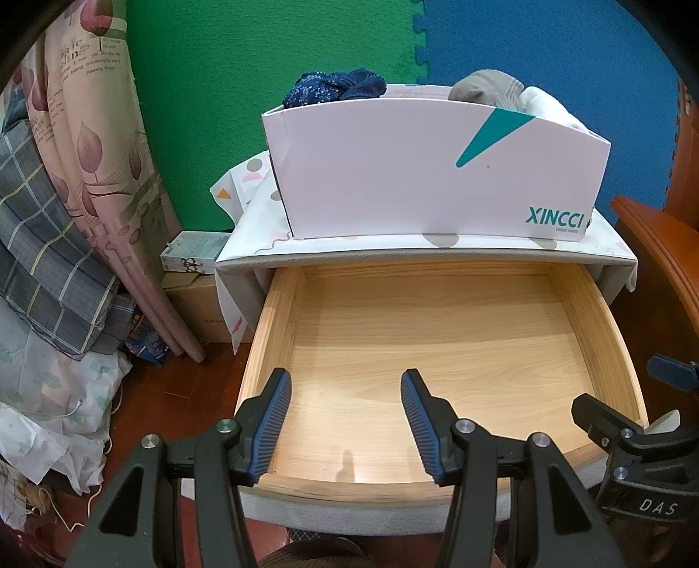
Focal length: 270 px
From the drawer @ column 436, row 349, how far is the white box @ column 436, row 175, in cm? About 19.8 cm
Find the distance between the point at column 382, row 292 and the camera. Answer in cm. About 36.4 cm
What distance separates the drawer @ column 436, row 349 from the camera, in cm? About 29.8 cm
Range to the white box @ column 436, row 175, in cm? About 17.3 cm
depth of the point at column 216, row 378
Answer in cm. About 64.4 cm
